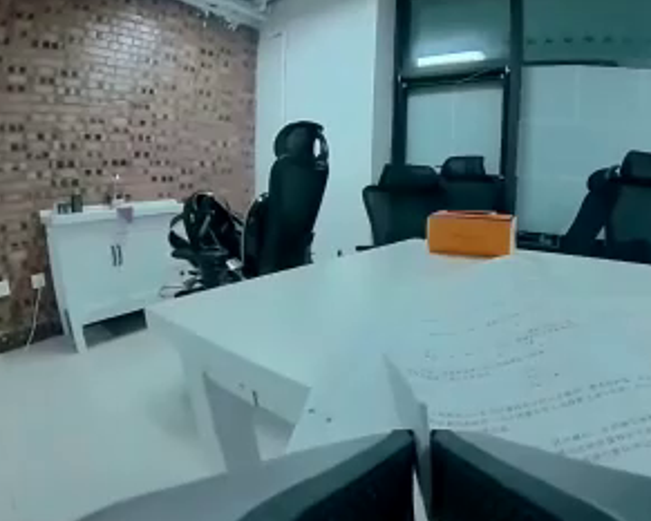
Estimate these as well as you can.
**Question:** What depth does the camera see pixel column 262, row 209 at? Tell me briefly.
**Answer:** Maybe 4.2 feet.

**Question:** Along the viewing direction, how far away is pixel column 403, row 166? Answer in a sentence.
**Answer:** Its depth is about 5.9 feet.

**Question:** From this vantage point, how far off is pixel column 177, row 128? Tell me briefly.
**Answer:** About 8.5 feet.

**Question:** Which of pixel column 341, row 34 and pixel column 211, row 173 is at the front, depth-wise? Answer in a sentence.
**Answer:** It looks like pixel column 341, row 34 is nearer.

